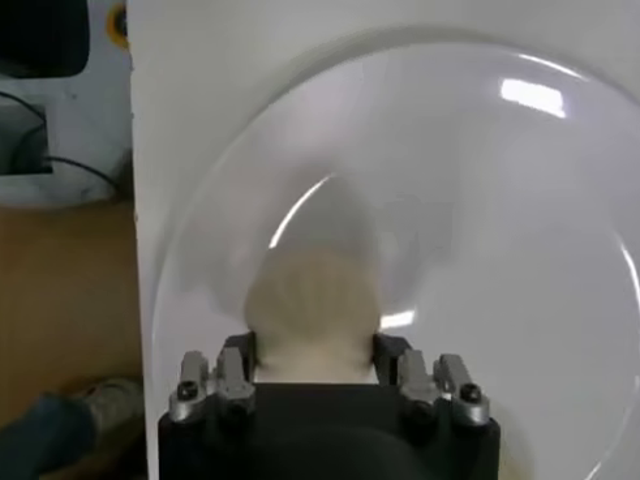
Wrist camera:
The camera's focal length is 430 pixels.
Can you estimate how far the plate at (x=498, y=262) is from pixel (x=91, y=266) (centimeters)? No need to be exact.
Around 103 centimeters, point to point.

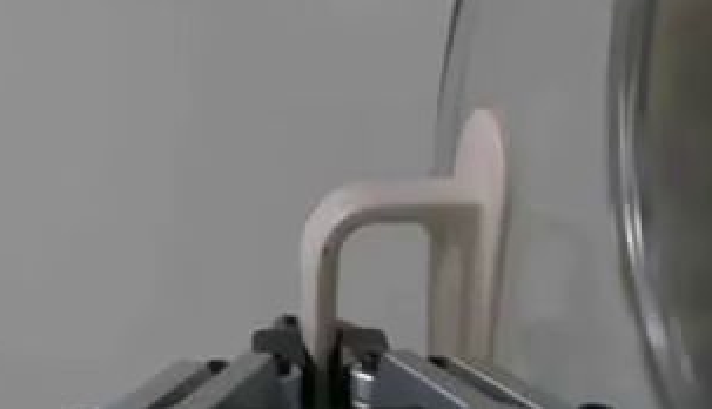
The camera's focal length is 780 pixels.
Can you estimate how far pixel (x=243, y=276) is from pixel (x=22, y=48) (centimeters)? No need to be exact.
Around 23 centimeters, point to point.

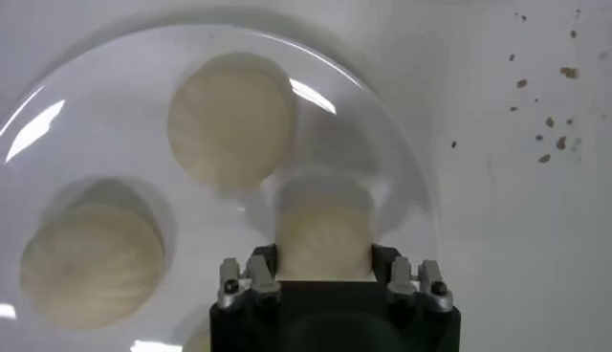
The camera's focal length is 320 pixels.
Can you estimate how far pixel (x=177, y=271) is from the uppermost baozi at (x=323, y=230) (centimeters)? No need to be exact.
Around 11 centimeters, point to point.

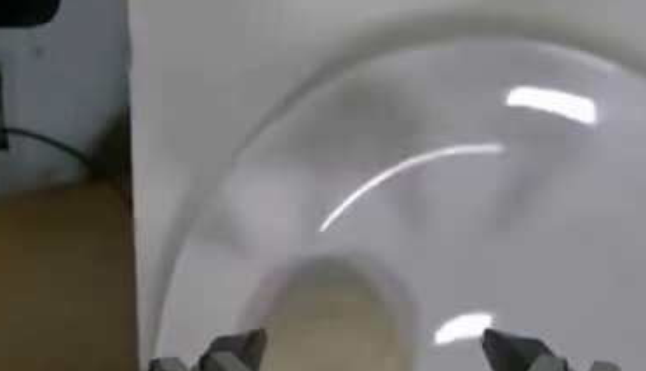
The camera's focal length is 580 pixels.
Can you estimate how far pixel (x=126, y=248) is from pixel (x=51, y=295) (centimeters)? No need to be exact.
Around 17 centimeters, point to point.

